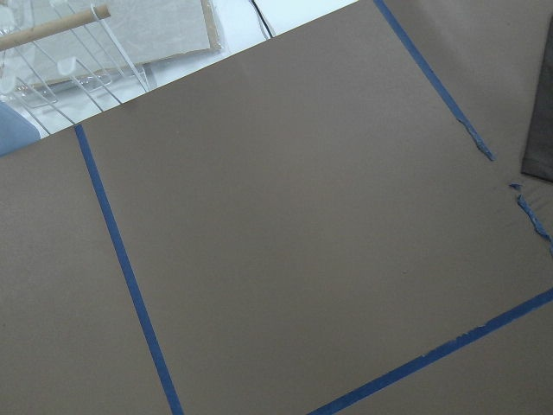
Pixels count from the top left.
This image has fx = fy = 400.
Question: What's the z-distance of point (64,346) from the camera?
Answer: Somewhere near 0.406 m.

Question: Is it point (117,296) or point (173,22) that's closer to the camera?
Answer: Point (117,296).

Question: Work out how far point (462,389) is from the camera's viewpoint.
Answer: The camera is 0.372 m from point (462,389).

